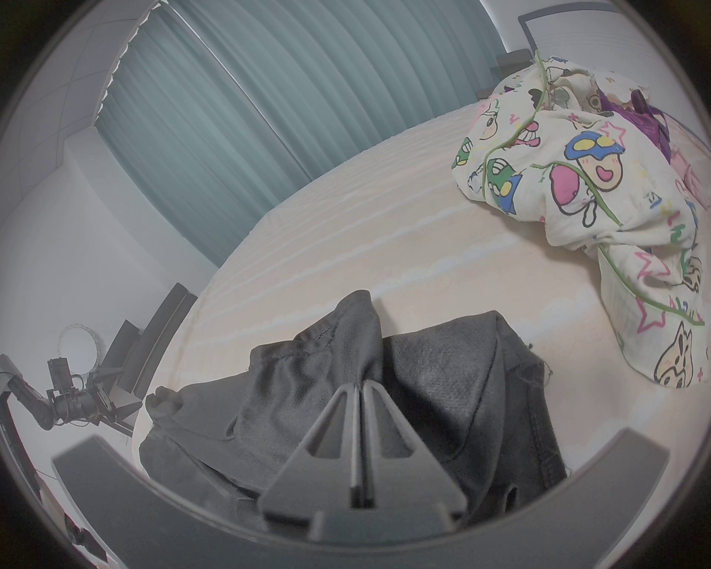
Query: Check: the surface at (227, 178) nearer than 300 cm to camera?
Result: yes
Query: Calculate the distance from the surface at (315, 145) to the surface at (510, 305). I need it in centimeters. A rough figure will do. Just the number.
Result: 151
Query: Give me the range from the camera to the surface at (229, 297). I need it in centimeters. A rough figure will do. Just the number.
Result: 40
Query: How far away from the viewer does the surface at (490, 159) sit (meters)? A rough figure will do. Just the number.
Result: 0.12
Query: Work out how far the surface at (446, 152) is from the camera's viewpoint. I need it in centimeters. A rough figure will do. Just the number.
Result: 31
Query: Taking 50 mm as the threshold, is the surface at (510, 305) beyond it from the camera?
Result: yes
